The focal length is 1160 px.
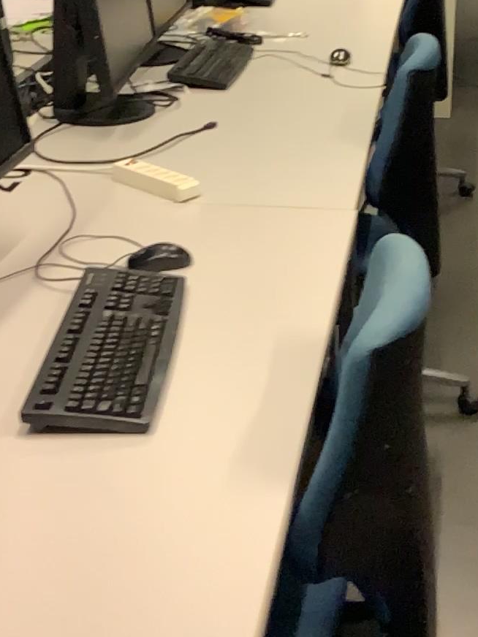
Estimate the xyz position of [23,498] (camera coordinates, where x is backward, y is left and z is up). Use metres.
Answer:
(-1.36, 0.24, -0.20)

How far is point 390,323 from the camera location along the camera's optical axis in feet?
4.79

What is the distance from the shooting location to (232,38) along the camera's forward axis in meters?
3.42

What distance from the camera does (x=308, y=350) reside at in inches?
65.6

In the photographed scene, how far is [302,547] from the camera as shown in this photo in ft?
4.24

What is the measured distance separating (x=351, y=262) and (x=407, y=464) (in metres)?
0.59

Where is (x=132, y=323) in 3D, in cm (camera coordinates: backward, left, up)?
(-171, 15, -1)

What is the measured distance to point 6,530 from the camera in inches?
51.3

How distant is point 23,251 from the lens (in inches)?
79.3

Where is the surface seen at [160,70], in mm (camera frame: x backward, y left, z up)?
(-3053, 209, 655)

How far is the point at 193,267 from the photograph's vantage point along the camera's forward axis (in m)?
1.94

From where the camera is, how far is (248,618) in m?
1.17

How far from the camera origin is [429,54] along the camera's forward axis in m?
2.55
